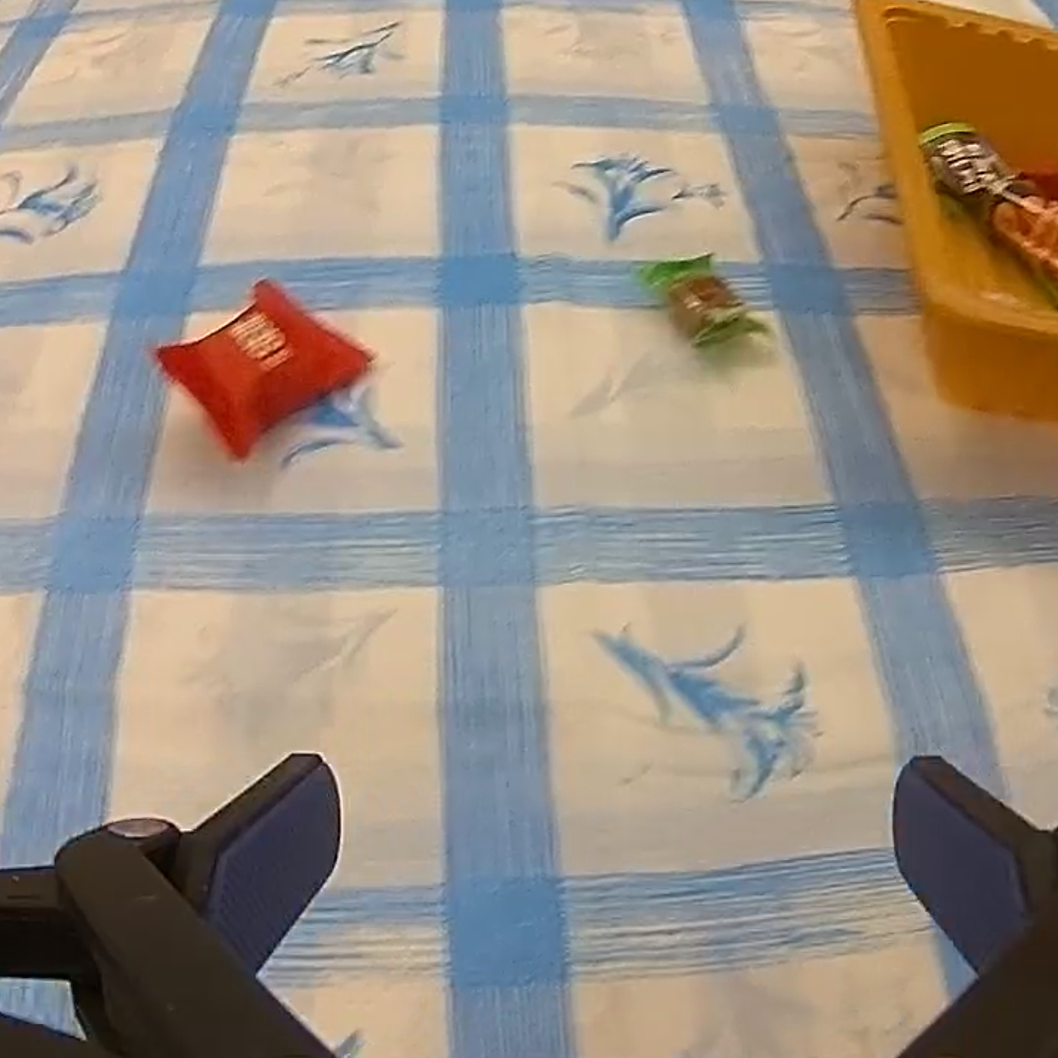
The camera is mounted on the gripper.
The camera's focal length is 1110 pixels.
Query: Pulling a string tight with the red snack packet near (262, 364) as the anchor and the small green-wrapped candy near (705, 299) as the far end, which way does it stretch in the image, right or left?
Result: Right
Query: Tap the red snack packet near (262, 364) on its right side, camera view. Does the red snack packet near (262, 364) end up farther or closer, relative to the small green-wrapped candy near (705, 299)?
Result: Farther
